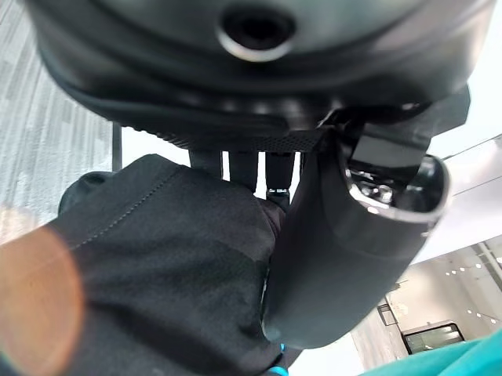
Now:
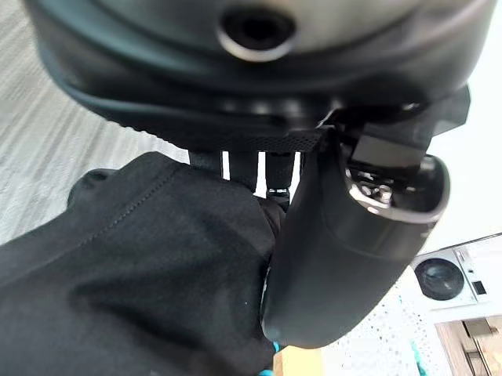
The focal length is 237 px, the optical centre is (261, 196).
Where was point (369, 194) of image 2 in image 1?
on the gripper
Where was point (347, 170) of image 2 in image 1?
on the gripper
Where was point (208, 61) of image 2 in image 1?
on the gripper
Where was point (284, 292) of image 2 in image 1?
on the gripper
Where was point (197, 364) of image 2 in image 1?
moved
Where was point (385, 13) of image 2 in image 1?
on the gripper
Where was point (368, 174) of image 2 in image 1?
on the gripper
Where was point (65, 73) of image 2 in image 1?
on the gripper
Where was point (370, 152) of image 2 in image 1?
on the gripper
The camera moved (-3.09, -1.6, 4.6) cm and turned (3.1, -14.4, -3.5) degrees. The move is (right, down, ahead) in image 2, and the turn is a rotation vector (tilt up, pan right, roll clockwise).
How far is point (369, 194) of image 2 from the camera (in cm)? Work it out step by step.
Same point in image 1: it moves with the camera, so can't triangulate
Depth ≈ 5.7 cm
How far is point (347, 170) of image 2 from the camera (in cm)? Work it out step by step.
Same point in image 1: it moves with the camera, so can't triangulate
Depth ≈ 5.8 cm
